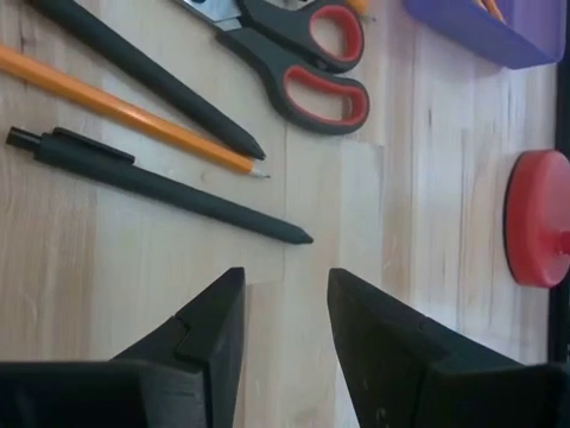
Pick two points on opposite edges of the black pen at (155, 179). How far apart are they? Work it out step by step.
Actual size ≈ 13.5 cm
Endpoints: (9, 131), (301, 228)
Size in the image = √((301 − 9)² + (228 − 131)²) = 308 px
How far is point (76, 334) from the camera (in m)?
0.142
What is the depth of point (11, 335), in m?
0.130
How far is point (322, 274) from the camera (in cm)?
22.3
